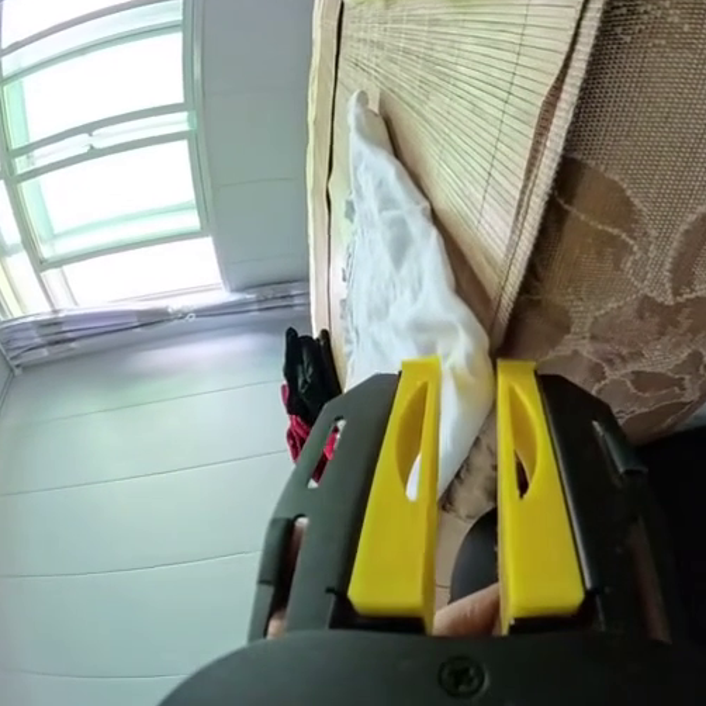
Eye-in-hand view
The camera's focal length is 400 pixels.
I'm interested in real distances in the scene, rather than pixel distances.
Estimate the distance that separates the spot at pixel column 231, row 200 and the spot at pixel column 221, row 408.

1.53 m

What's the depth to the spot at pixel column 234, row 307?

3.45 m

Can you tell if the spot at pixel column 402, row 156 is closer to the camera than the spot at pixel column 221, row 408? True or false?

true

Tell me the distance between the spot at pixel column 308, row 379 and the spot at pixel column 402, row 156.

1.06 m

